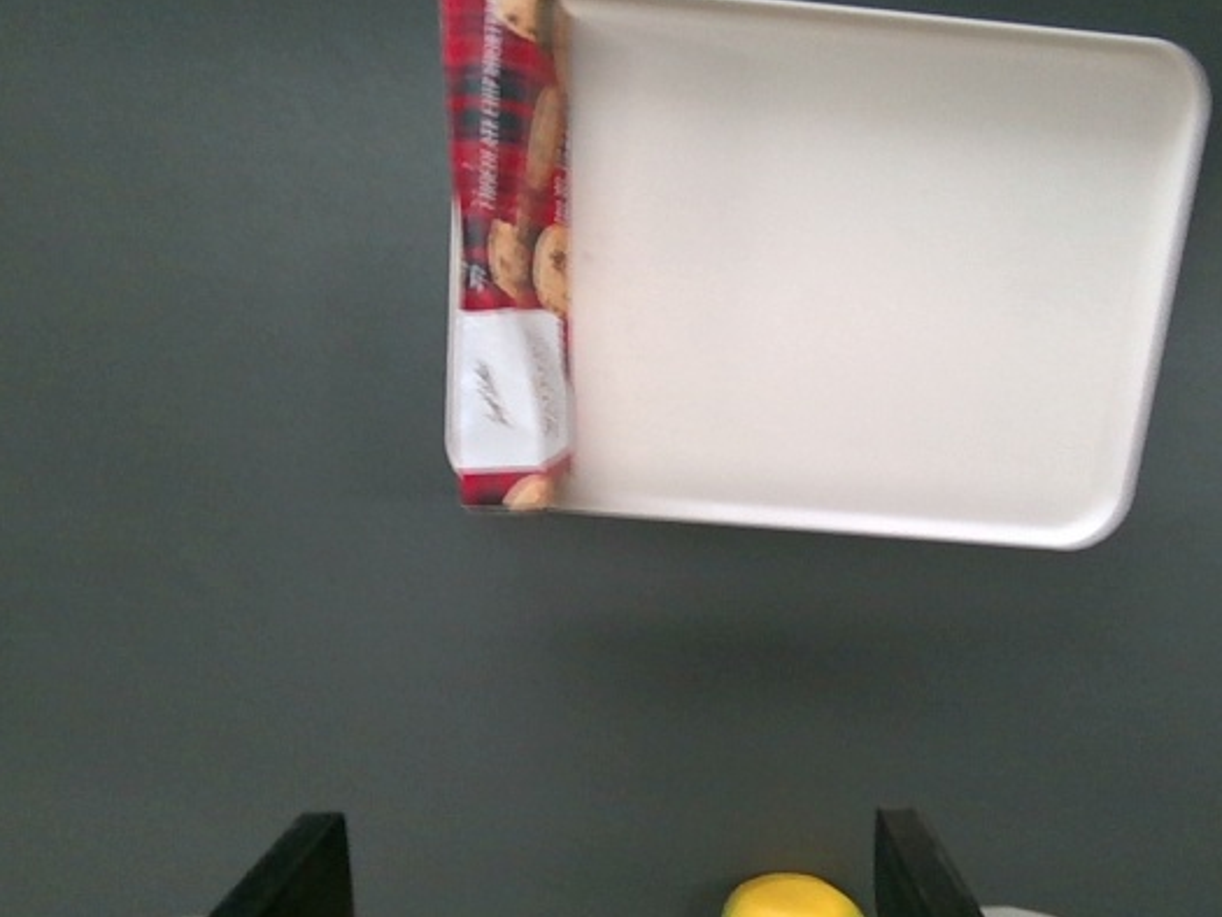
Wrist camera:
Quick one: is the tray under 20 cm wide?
No.
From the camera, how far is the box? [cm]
40
